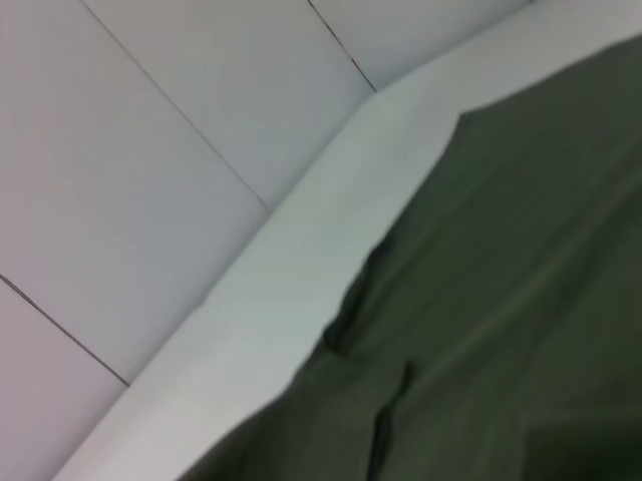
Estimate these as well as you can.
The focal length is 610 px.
Which is closer to the camera if you compare the spot at (470, 296) and the spot at (168, 112)? spot at (470, 296)
I need to know if the spot at (256, 368) is closer than 1400 mm to the camera. yes
Between the spot at (464, 334) and the spot at (485, 439), which is further from where the shot was taken? spot at (464, 334)
I need the actual distance from the spot at (256, 368) to the spot at (464, 334), not the on-screen one. [mm] Just the number. 268
